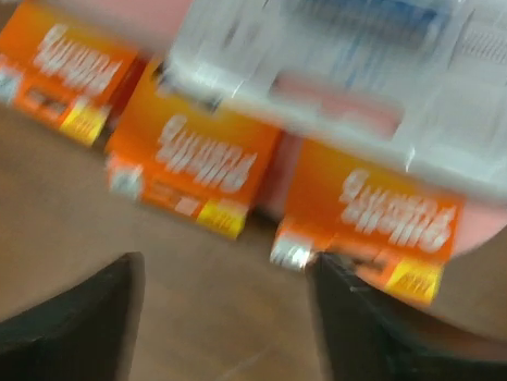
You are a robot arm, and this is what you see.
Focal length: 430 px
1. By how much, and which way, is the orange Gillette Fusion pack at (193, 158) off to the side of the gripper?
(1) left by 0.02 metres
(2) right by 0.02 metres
1
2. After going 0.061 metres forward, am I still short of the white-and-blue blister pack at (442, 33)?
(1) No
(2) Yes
1
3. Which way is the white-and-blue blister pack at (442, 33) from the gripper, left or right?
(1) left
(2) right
2
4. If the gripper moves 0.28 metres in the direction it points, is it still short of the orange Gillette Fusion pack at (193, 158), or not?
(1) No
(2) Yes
1
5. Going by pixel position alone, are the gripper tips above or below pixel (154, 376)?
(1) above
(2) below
1
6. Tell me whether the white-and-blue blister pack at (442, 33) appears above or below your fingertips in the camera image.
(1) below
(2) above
2
